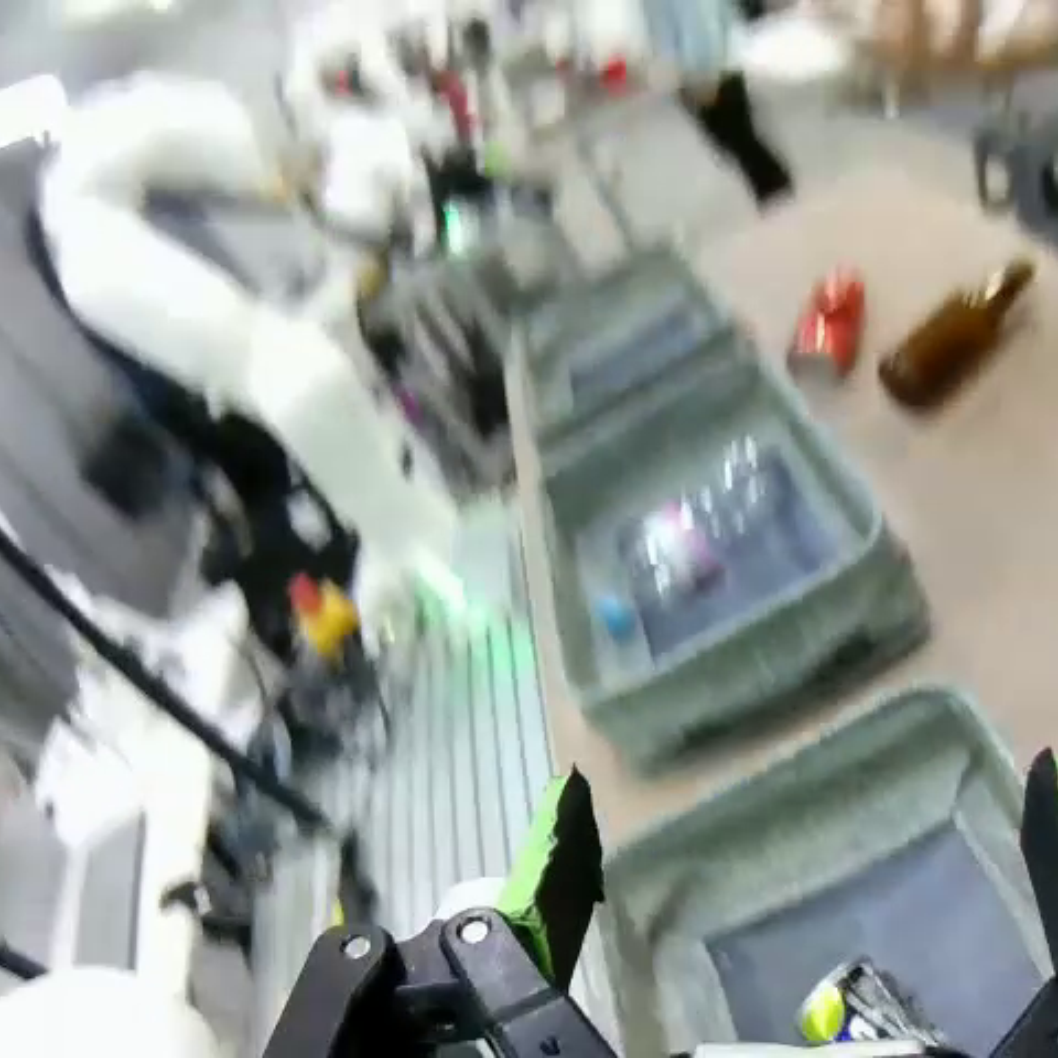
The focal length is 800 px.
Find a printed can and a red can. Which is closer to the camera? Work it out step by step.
Printed can: pixel (860, 1006), depth ≈ 31.3 cm
Red can: pixel (832, 318), depth ≈ 68.8 cm
Depths: 31.3 < 68.8
Answer: printed can
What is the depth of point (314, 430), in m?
0.875
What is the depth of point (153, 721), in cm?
101.0
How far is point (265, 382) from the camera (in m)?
0.854
